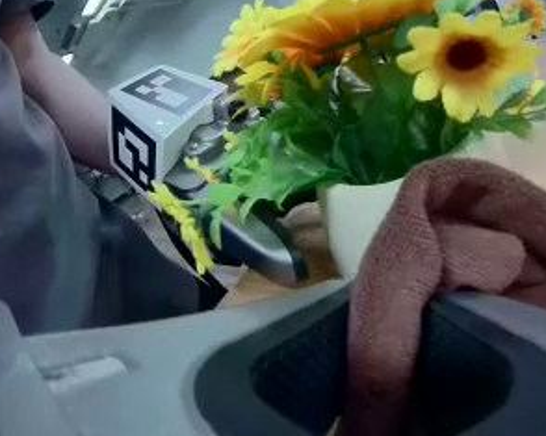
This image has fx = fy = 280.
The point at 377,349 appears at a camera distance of 8.4 centimetres.
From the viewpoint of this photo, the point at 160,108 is 20.3 centimetres away.
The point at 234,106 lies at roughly 23.1 centimetres from the camera.
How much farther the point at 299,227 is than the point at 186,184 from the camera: 12.4 centimetres.
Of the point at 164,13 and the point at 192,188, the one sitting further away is the point at 164,13.
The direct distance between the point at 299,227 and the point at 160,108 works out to 18.6 centimetres.
